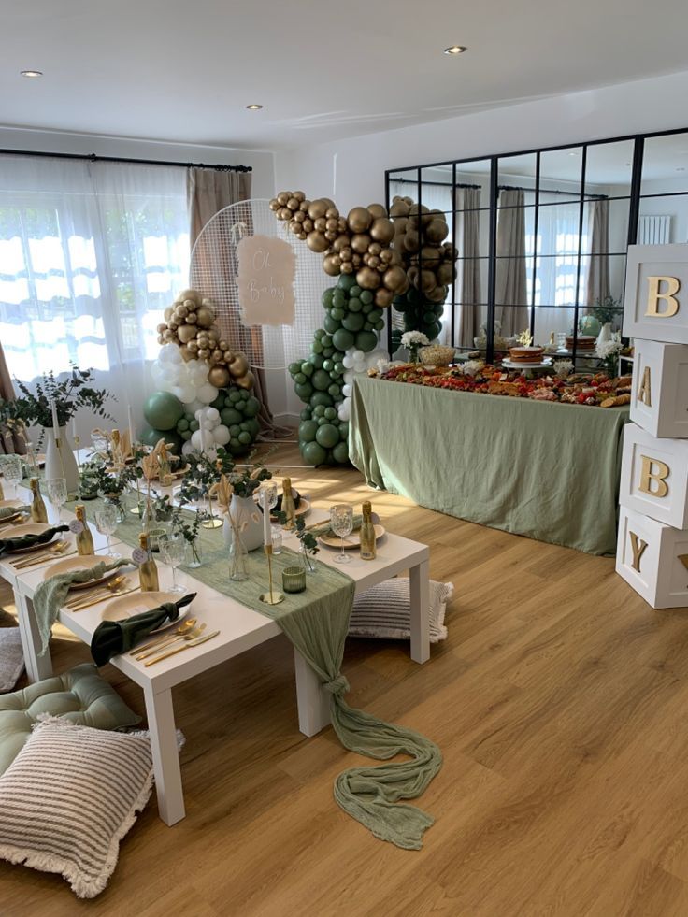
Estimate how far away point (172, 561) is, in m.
2.355
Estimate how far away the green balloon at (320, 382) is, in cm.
543.4
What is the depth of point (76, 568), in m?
2.492
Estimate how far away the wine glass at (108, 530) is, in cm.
265.2
